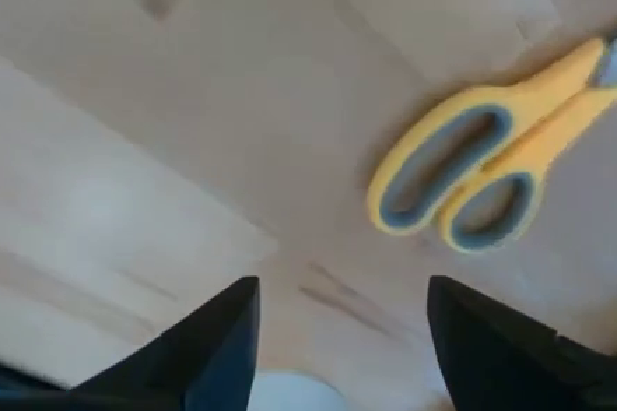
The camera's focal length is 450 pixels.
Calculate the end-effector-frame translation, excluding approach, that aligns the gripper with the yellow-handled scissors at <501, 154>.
right 6.4 centimeters, up 1.8 centimeters
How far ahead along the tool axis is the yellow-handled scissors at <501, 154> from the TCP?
7.5 centimeters
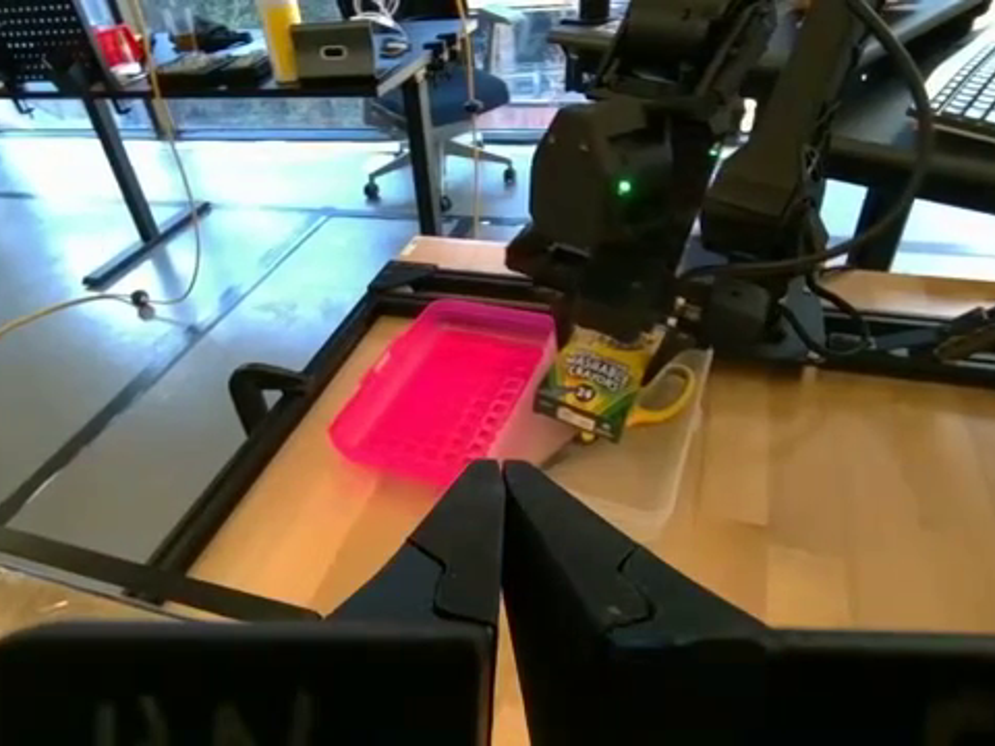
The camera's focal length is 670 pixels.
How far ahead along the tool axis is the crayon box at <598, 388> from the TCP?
37.9 centimeters
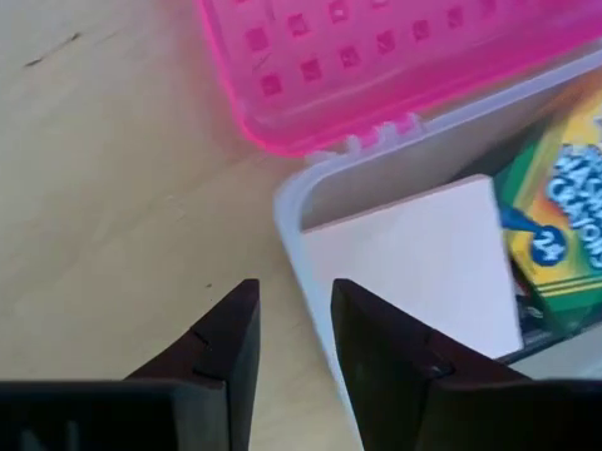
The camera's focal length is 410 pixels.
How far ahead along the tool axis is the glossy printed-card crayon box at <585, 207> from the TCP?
5.0 centimeters
